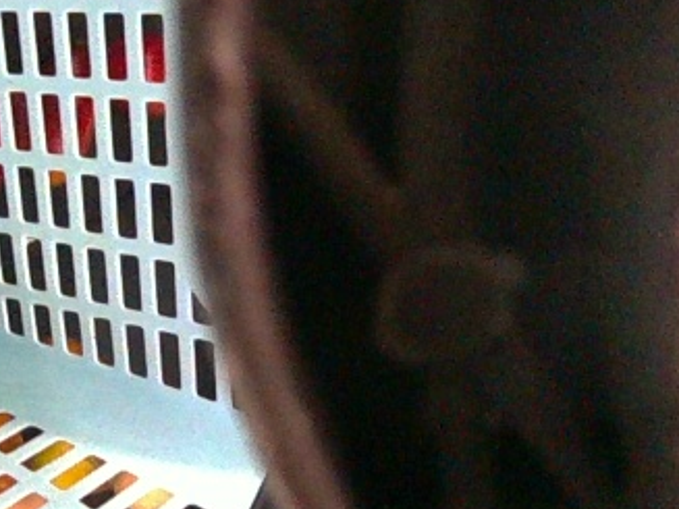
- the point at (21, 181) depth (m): 0.28
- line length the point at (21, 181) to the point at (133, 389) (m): 0.08
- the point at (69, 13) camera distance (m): 0.26
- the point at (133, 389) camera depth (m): 0.29
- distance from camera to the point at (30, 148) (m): 0.28
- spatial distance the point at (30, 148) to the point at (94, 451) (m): 0.11
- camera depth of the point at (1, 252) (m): 0.30
